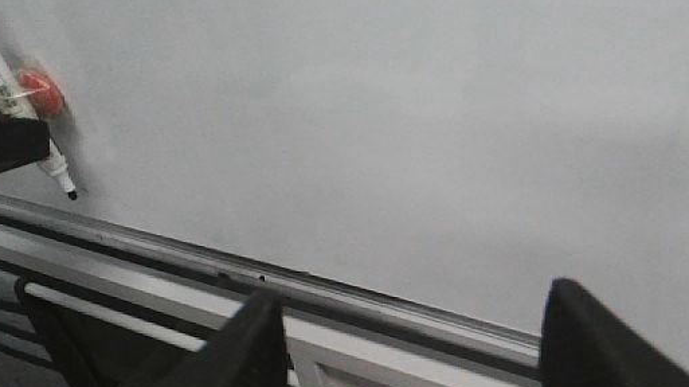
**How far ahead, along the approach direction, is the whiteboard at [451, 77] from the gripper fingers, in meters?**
0.147

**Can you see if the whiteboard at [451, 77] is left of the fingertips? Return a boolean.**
false

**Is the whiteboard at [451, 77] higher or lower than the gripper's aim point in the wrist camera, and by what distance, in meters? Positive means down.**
-0.010

